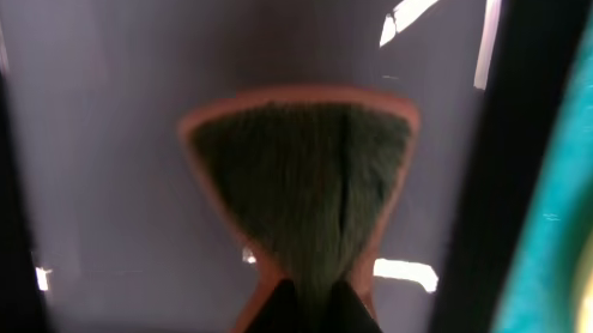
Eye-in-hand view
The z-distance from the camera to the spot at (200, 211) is 157 mm.
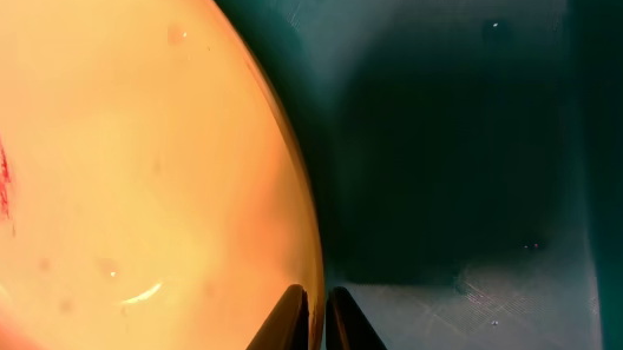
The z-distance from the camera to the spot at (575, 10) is 73 mm.
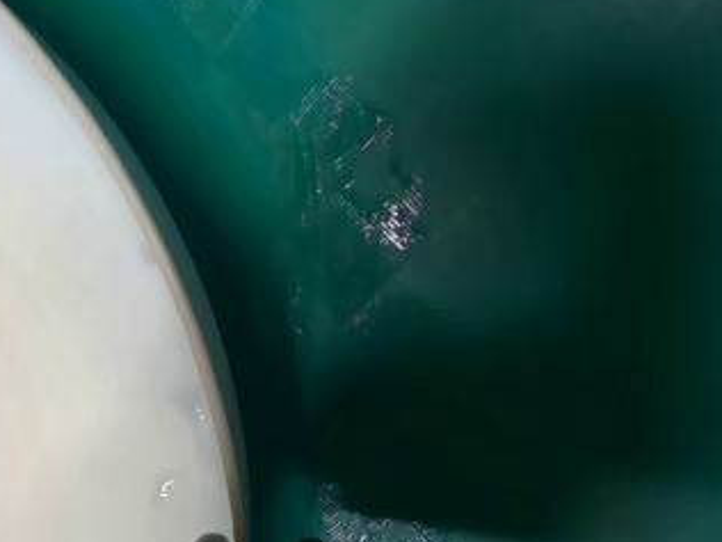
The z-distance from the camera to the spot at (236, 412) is 106 mm.
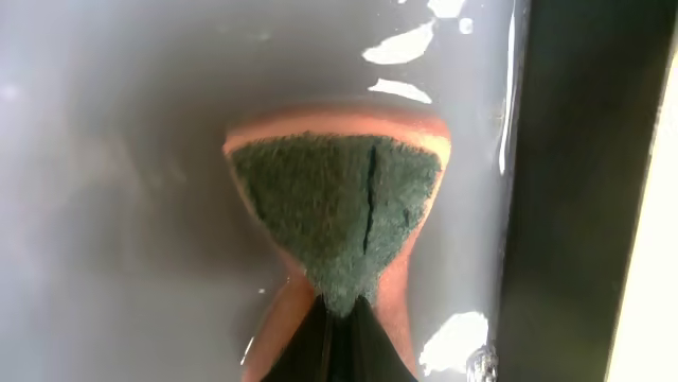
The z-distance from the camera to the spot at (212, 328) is 109 mm.
